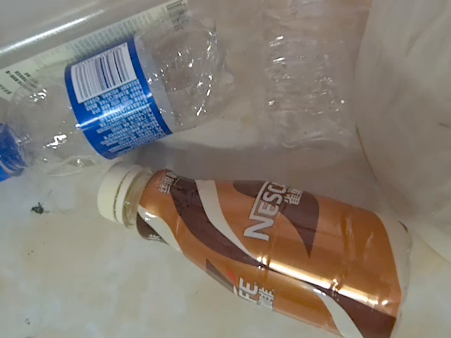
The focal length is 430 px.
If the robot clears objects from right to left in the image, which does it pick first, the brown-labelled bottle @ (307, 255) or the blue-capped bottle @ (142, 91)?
the brown-labelled bottle
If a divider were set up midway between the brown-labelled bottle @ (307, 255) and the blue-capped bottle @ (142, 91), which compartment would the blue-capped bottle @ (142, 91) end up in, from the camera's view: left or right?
left
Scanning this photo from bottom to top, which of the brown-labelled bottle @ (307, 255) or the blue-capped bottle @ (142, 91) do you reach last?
the blue-capped bottle
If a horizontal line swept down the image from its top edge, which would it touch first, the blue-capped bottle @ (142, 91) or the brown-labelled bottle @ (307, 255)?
the blue-capped bottle
